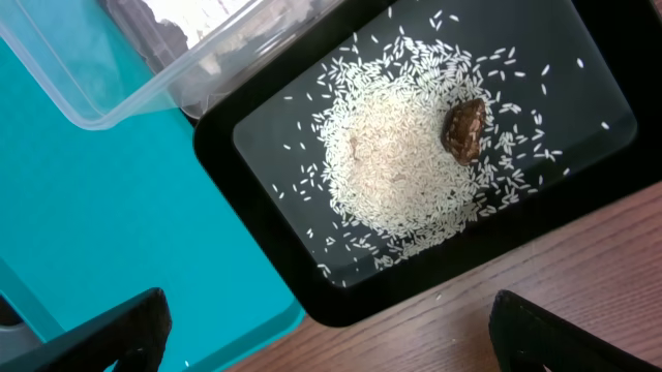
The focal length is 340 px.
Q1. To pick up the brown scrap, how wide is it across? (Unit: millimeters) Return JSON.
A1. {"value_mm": 25}

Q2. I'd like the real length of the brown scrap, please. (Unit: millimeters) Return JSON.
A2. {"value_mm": 41}

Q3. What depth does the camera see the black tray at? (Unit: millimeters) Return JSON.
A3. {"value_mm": 214}

